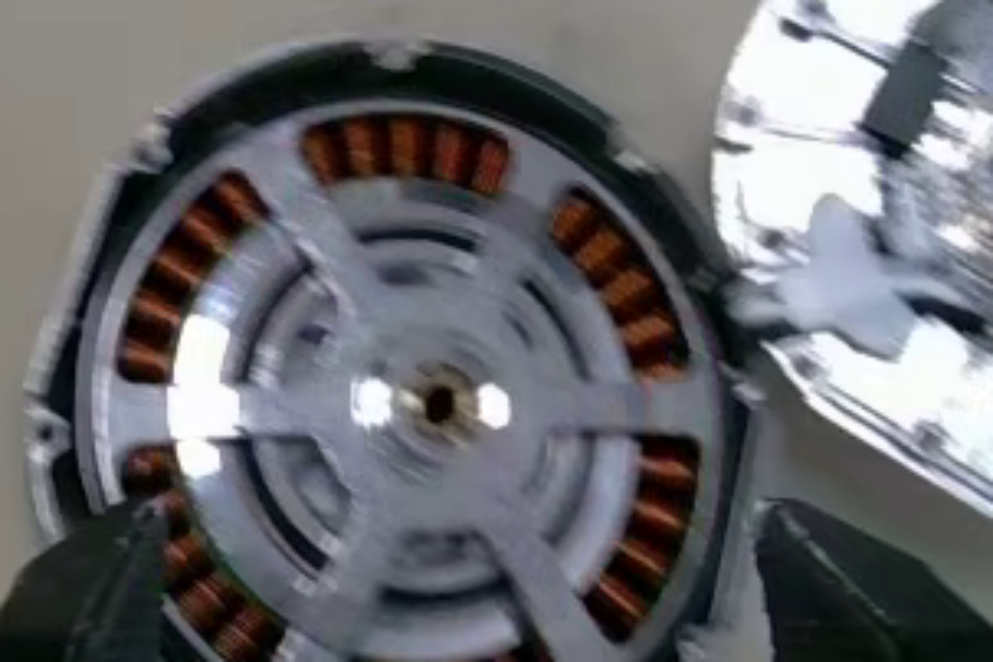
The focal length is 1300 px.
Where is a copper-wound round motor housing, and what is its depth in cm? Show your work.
Location: (391, 326)
Edges: (31, 426), (748, 426)
Apparent span = 748 - 31 = 717 px
Physical span: about 7.5 cm
Depth = focal length * physical span / apparent span = 1300 * 7.5 / 717 = 13.6 cm
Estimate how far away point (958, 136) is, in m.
0.134
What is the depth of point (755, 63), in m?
0.137
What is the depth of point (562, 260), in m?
0.137
